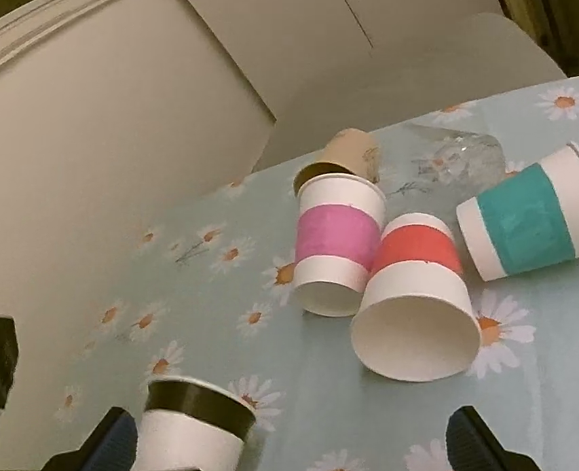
Q: What's the camera depth reading for the surface at (455,203)? (Unit: cm) Roughly is fine. Reply in plain English.
A: It's 27 centimetres away.
Q: What's the range from the camera to the surface at (433,325)? (Unit: cm) Roughly is fine. Reply in plain English.
A: I'd say 21 centimetres.
Q: Say whether the surface at (227,454) is located less than 10 centimetres from the camera that shot this. Answer yes or no.
A: No.
